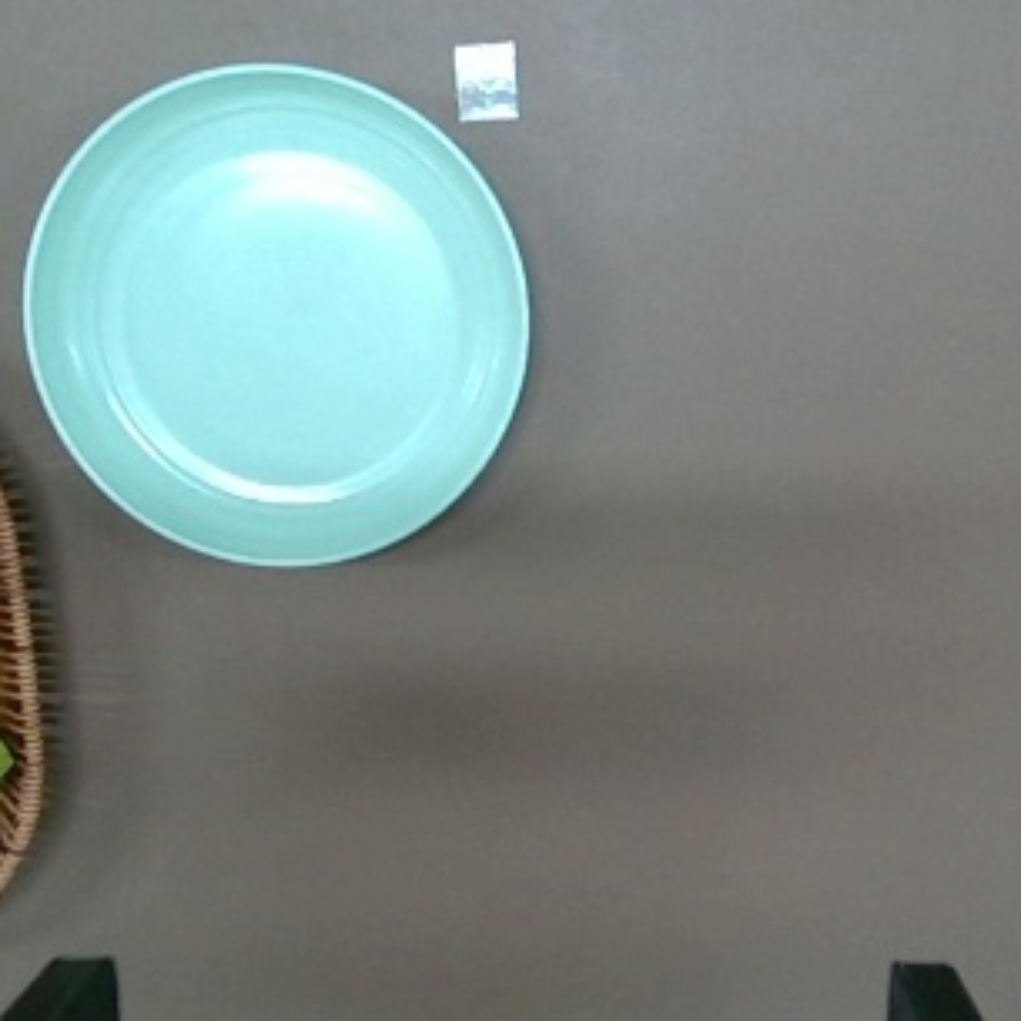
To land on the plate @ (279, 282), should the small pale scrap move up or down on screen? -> down
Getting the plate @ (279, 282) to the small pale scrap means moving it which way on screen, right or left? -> right
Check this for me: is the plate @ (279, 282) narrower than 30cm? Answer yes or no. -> yes
